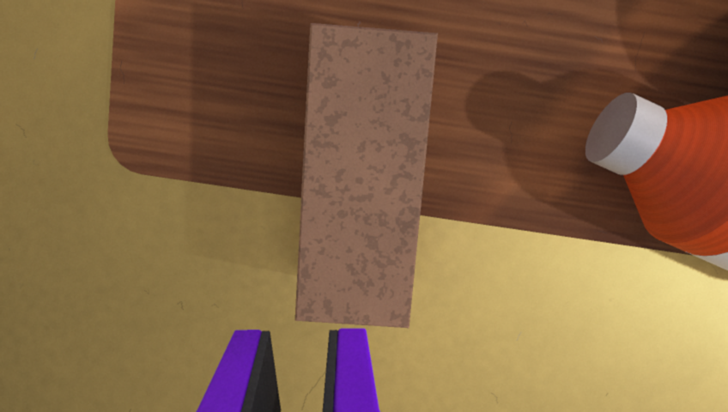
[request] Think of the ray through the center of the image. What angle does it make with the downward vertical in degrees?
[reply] 11
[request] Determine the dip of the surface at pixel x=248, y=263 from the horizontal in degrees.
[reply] 0
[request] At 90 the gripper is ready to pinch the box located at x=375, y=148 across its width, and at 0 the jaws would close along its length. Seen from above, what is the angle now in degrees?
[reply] 85
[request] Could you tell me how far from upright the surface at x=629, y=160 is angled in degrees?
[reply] 49
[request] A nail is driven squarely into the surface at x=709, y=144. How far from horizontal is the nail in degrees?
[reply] 52
